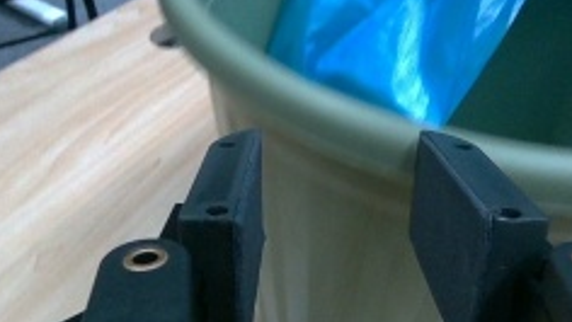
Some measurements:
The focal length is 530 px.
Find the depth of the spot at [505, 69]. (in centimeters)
27.6 cm
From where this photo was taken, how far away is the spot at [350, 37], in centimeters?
20.3 cm
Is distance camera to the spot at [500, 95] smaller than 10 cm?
no
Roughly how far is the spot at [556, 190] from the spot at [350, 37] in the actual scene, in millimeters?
119 mm
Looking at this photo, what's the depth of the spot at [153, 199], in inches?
14.0 in
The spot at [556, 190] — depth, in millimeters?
101 mm
